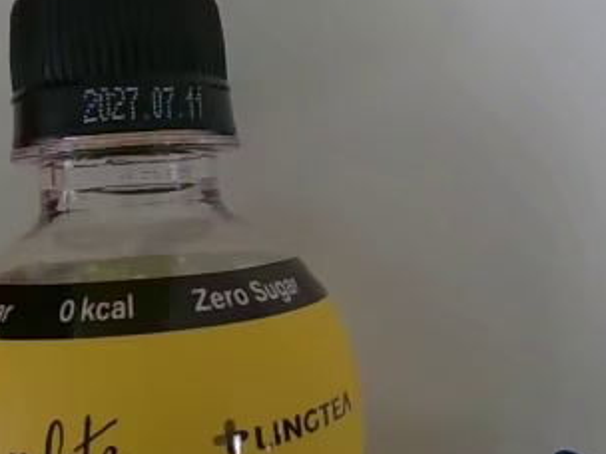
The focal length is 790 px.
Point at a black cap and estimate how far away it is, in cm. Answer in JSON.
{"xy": [76, 58], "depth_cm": 9.9}
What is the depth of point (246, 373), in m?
0.093
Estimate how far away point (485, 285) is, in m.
0.149
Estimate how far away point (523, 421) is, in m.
0.151
